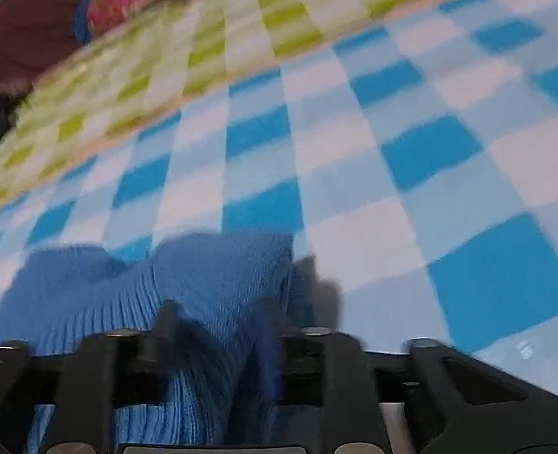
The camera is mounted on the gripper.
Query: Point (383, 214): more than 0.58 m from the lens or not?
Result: no
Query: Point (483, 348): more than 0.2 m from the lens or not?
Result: no
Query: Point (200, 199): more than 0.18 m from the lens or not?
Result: yes
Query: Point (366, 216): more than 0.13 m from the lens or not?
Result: yes
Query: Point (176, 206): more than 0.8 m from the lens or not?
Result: no
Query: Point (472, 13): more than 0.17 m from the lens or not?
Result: yes
